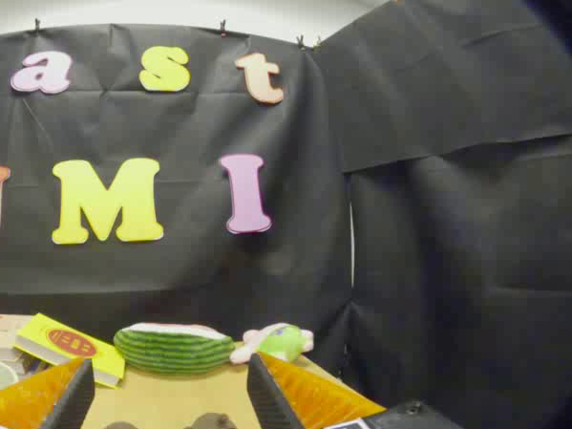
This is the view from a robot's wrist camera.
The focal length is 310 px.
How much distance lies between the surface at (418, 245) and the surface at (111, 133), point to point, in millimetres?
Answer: About 1050 millimetres
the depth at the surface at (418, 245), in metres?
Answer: About 0.904 metres
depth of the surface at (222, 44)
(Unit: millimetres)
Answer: About 1079 millimetres
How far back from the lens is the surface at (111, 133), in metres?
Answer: About 0.832 metres
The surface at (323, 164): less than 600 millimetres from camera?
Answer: No
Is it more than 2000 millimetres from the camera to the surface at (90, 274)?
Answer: No
